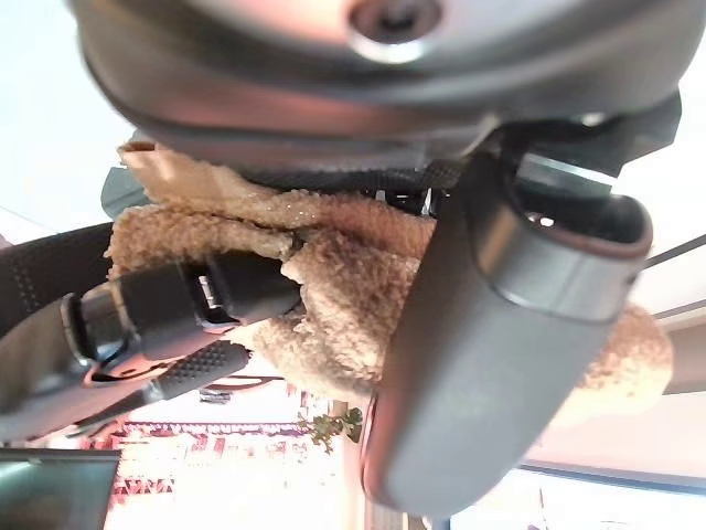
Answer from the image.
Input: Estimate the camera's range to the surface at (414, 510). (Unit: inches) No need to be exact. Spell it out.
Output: Four inches
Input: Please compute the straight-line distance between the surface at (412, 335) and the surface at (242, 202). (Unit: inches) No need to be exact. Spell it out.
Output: Two inches
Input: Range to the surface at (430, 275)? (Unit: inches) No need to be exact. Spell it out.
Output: Three inches
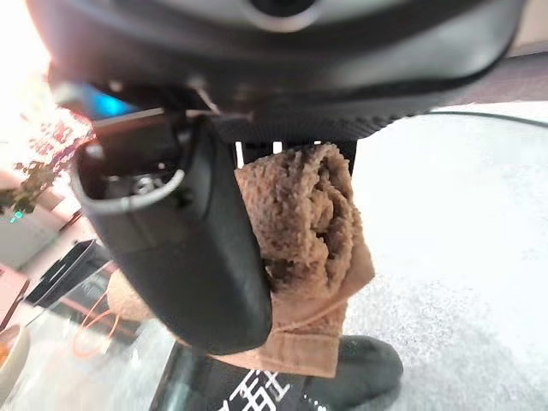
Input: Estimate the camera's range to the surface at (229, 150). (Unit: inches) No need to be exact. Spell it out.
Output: Three inches
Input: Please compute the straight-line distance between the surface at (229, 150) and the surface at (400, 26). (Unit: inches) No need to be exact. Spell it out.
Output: Two inches
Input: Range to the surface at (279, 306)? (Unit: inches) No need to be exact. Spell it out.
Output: Four inches
